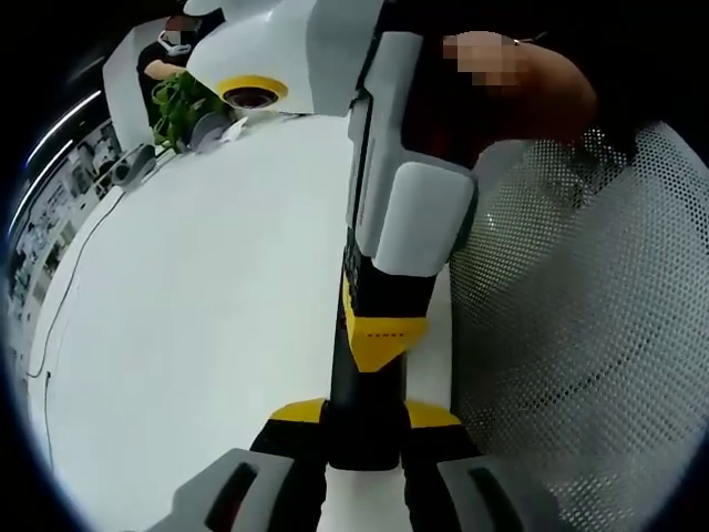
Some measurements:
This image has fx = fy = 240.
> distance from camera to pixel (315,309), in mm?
around 156 millimetres
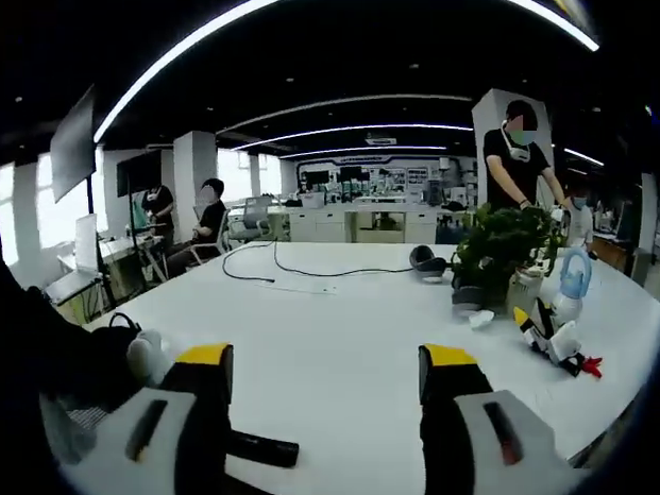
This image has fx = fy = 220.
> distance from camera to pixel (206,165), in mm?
around 3875 millimetres
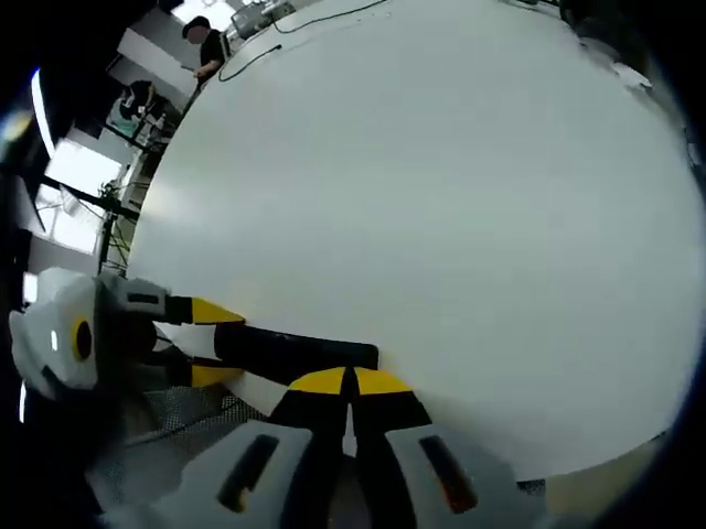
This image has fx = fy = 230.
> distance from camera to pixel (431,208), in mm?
around 138 millimetres
